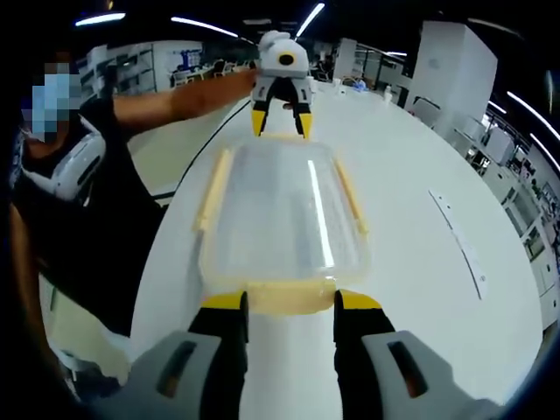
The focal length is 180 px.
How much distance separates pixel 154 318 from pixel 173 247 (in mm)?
110

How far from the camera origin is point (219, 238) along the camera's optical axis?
0.22 m

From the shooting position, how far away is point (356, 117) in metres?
0.67

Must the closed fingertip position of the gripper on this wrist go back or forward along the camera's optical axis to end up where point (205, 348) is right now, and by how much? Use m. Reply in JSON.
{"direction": "back", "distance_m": 0.078}

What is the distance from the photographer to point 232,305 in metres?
0.08

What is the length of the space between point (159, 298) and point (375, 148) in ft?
1.96

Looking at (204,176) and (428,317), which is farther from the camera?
(204,176)

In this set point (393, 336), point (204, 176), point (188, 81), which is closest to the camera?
point (393, 336)

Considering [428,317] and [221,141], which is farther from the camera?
[221,141]

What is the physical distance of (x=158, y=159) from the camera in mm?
1802

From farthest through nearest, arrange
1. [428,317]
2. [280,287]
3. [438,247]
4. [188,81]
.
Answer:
[188,81] > [438,247] > [428,317] > [280,287]

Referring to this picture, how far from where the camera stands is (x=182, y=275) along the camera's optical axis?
20.2 cm

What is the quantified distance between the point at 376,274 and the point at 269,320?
152mm

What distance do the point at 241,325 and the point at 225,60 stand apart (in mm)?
6557

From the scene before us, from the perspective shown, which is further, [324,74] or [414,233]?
[324,74]

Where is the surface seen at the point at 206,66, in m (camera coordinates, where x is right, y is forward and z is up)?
(-2.642, 4.043, 4.676)

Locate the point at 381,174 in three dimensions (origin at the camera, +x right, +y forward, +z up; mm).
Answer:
(214, 385, 88)

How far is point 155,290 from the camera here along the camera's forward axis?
0.18 meters

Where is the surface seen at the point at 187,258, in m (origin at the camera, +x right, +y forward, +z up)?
(-0.139, 0.219, -0.063)

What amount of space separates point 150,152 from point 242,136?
2.42m

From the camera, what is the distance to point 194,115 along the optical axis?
35.3cm

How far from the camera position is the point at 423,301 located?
0.19 m

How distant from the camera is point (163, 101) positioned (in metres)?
0.30

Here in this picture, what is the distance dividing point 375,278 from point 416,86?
3.58m

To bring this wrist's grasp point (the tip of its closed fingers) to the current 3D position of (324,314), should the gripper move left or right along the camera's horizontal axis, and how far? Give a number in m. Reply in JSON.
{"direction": "right", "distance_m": 0.028}

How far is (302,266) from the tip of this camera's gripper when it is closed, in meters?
0.08

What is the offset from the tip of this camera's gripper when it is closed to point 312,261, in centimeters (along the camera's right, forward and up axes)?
(1.6, 8.2, -0.1)
